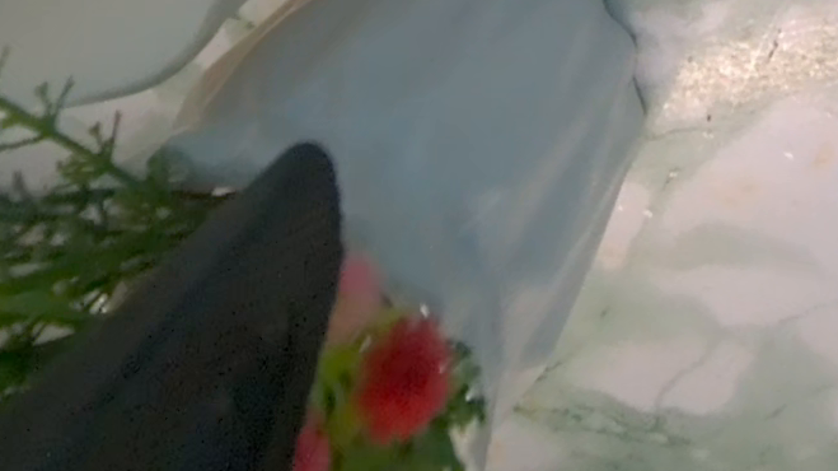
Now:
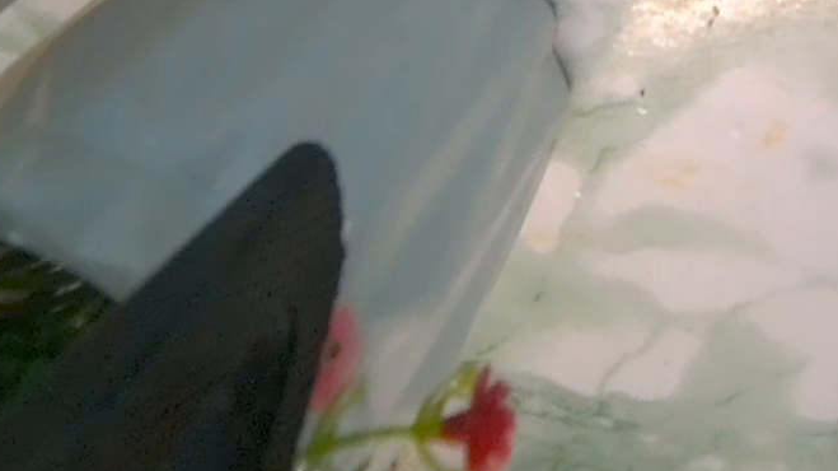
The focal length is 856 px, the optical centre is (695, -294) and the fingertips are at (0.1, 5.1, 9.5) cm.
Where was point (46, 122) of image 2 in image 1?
[260, 106]
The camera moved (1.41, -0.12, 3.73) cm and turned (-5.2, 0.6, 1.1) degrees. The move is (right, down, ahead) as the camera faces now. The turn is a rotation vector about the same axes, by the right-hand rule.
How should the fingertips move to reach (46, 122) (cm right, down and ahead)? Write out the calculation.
In image 1: (260, 106)
Lens distortion: small
Corrected for the turn = (260, 106) rotated by (5.2, -0.6, -1.1) degrees = (272, 25)
Parallax in x = 272 - 46 = 226 px
Pixels from centre = 272 - 695 = -423 px
Depth = (focal length · move right - pixels from centre · move ahead) / parallax = (856 · 1.41 - (-423) · 3.73) / 226 = (1206.96 - (-1577.79)) / 226 = 2784.75 / 226 = 12.3 cm
Right of the camera ≈ -9.4 cm
Down from the camera ≈ 5.6 cm
Offset = (right, down, depth) - fingertips = (-9.4, 5.6, 12.3) - (0.1, 5.1, 9.5) = (-9.5, 0.5, 2.8) cm
Between the fingers? no
